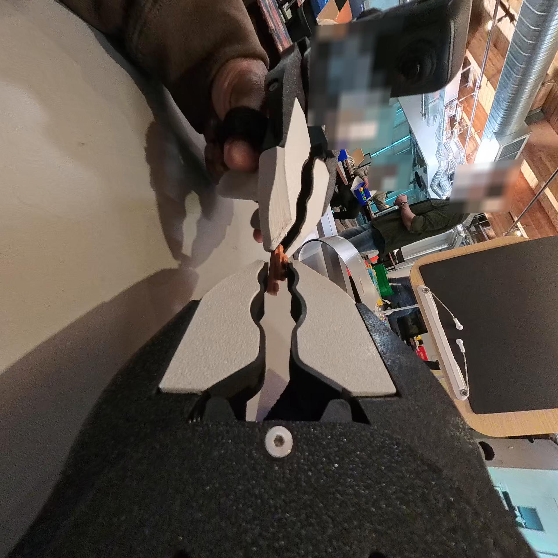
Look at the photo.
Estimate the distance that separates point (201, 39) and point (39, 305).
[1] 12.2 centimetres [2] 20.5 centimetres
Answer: 2
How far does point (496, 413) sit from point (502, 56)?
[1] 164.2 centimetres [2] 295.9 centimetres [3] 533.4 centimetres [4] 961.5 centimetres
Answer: 3
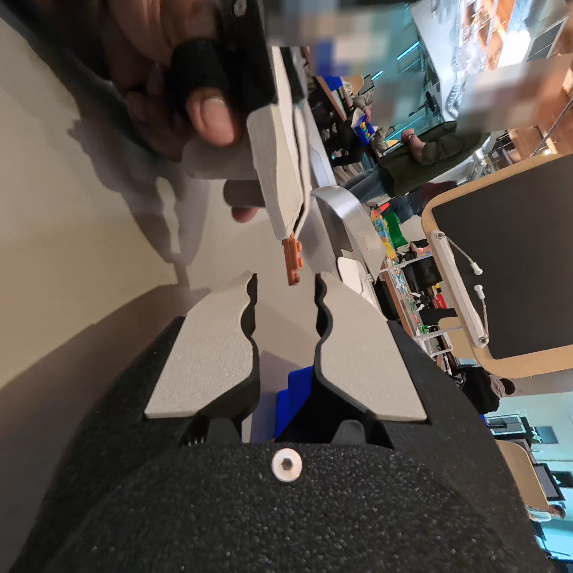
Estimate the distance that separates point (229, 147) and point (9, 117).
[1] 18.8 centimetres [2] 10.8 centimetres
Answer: 2
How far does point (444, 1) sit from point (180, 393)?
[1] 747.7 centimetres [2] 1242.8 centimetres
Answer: 1
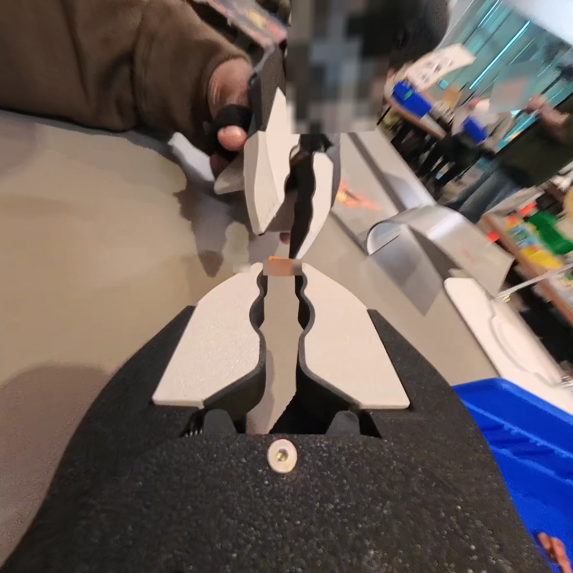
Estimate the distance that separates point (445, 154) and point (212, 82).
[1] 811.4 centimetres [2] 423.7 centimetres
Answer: 2
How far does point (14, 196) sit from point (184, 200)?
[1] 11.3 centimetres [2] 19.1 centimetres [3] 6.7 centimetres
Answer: 1
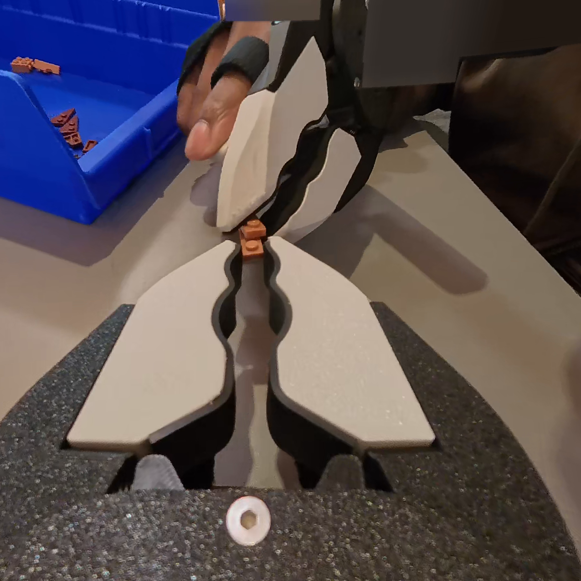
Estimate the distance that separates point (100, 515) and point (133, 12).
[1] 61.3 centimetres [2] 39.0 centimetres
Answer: 2
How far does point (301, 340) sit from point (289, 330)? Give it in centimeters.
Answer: 0.4 centimetres.
